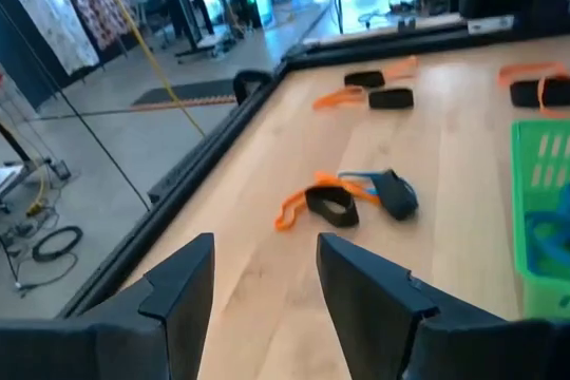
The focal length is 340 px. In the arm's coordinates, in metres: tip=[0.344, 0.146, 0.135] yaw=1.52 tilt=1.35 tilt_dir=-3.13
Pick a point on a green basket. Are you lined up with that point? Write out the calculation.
Green basket: pixel (542, 136)
Spot straight below the gripper: below the image
Error right in the image: about 0.195 m
Error up in the image: about 0.148 m
Image right, in the arm's axes = (cos(yaw), sin(yaw)) = (cos(1.52), sin(1.52)) = (0.051, 0.999)
Image up, in the arm's axes = (-sin(yaw), cos(yaw)) = (-0.999, 0.051)
Move = error right * image right + error up * image up = 0.195 * (0.051, 0.999) + 0.148 * (-0.999, 0.051) = (-0.138, 0.202) m
Target = tip + move = (0.344, 0.146) + (-0.138, 0.202) = (0.206, 0.348) m
Length of the move = sqrt((-0.138)^2 + 0.202^2) = 0.245 m
Lined up (within 0.02 m)? 0.245 >= 0.02, so no
